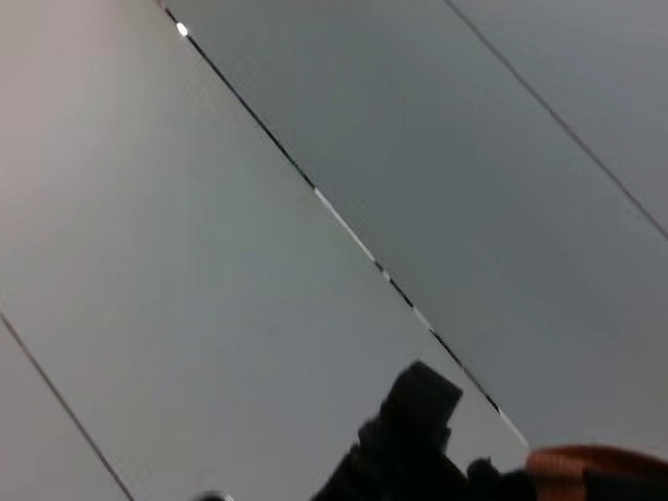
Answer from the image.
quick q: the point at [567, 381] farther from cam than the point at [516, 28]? yep
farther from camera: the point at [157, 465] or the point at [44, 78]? the point at [44, 78]
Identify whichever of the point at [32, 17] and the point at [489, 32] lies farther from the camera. the point at [32, 17]
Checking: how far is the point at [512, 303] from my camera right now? 72.4 cm
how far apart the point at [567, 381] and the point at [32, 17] 80.7 cm
